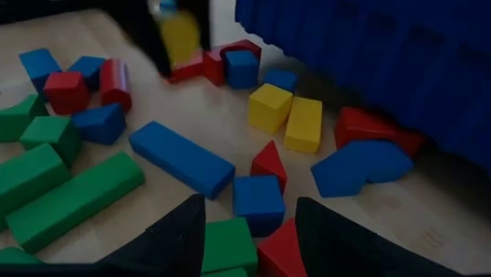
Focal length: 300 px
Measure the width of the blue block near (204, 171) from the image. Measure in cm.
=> 3 cm
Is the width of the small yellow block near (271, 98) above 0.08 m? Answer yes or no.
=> No
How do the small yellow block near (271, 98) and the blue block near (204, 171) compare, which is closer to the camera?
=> The blue block
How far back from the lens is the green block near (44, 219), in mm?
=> 192 mm
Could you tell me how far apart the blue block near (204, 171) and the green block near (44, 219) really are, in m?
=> 0.11 m
